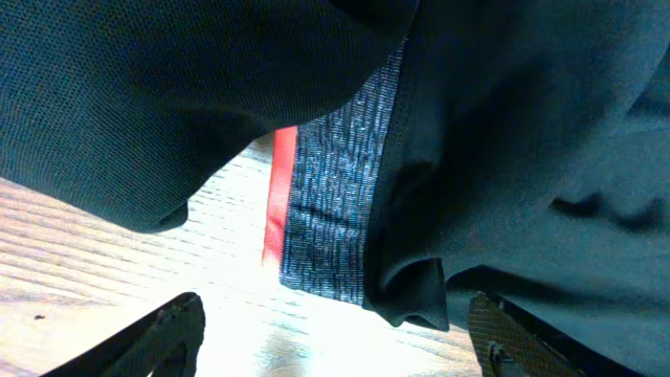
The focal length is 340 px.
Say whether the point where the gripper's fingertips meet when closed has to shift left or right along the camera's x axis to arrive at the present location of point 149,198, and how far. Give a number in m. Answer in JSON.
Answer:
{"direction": "left", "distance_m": 0.056}

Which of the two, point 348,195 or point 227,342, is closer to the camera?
point 348,195

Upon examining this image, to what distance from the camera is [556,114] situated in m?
0.129

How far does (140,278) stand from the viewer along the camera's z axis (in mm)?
169

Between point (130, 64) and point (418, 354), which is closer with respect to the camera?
point (130, 64)

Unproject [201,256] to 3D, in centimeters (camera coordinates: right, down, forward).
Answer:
(-6.6, 3.3, 16.6)

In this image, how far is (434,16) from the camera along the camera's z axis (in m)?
0.119

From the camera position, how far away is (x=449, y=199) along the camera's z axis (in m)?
0.136

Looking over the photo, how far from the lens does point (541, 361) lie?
0.203 ft

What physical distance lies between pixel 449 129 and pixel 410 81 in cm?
2.7

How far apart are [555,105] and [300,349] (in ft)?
0.559

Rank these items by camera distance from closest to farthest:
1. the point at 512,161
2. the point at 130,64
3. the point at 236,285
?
1. the point at 130,64
2. the point at 512,161
3. the point at 236,285

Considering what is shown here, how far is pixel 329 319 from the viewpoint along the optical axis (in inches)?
7.15

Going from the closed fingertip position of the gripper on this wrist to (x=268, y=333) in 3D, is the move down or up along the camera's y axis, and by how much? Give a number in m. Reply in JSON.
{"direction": "down", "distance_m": 0.045}

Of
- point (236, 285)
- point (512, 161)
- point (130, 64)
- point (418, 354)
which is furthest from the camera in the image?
point (418, 354)

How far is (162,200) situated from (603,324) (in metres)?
0.219

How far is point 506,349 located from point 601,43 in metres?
0.115

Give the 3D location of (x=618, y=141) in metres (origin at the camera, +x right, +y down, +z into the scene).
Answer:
(0.119, -0.020, 0.143)

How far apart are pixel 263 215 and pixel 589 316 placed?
0.175m

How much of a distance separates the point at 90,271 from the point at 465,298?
0.612 feet

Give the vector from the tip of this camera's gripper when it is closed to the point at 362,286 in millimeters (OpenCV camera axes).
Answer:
(12, 8, 51)

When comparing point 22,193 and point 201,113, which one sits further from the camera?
point 22,193

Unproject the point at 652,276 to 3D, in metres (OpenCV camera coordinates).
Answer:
(0.158, 0.044, 0.169)

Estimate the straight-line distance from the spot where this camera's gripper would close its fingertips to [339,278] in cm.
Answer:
5.2

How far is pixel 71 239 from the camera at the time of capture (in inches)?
6.32

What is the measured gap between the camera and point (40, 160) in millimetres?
89

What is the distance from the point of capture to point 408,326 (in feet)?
0.607
